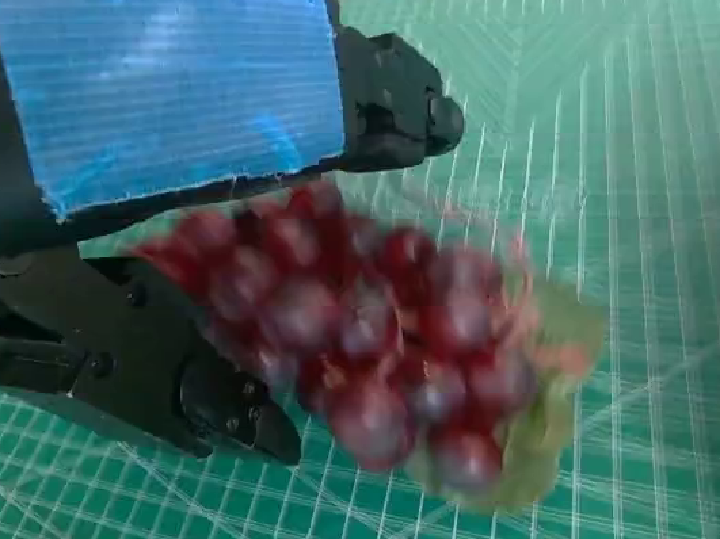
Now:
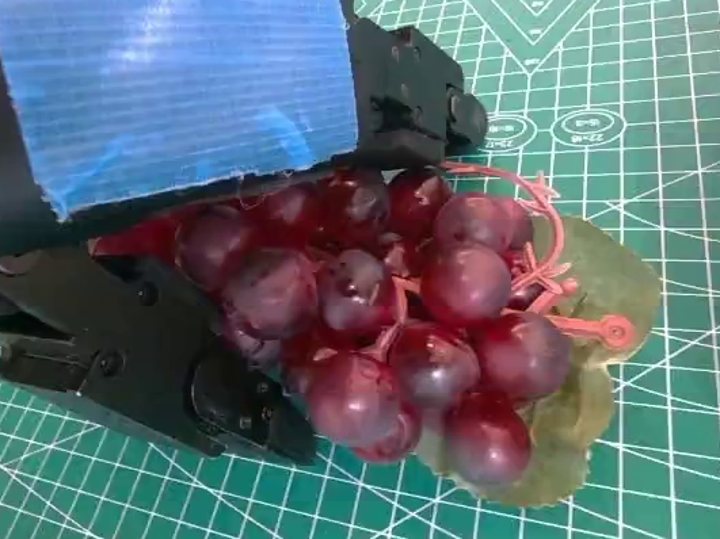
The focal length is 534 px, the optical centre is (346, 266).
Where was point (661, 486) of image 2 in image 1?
[606, 511]
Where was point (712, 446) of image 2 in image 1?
[647, 476]
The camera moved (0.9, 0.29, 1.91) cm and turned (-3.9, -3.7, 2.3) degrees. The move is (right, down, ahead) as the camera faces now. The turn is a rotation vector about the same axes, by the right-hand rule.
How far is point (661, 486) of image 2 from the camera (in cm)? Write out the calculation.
Match in image 1: (606, 511)
Lens distortion: small
Without the rotation = (606, 511) rotated by (3.9, 3.7, -2.3) degrees = (651, 465)
Parallax in y = 465 − 486 = -21 px
Pixels from centre = 465 − 266 = 199 px
Depth = (focal length × move down − pixels from centre × move ahead) ÷ parallax = (534 × 0.29 − 199 × 1.91) ÷ (-21) = (154.86 − 380.09) ÷ (-21) = -225.23 ÷ (-21) = 10.7 cm
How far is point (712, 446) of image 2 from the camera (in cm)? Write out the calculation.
Match in image 1: (647, 476)
Lens distortion: small
Without the rotation = (647, 476) rotated by (3.9, 3.7, -2.3) degrees = (694, 429)
Parallax in x = 694 − 712 = -18 px
Pixels from centre = 694 − 346 = 348 px
Depth = (focal length × move right − pixels from centre × move ahead) ÷ parallax = (534 × 0.9 − 348 × 1.91) ÷ (-18) = (480.6 − 664.68) ÷ (-18) = -184.08 ÷ (-18) = 10.2 cm
